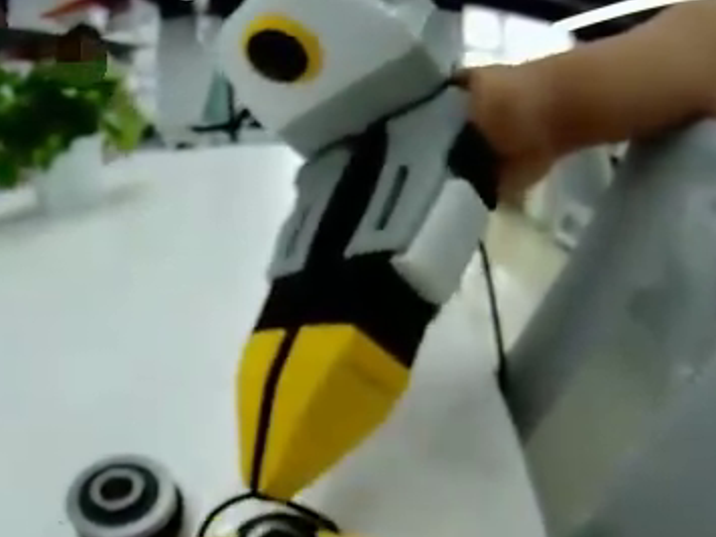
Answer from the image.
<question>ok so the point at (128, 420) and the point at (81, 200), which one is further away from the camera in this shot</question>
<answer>The point at (81, 200).</answer>
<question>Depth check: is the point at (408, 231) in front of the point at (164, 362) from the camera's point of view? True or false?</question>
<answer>True.</answer>
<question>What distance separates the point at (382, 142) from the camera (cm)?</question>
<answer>15 cm.</answer>
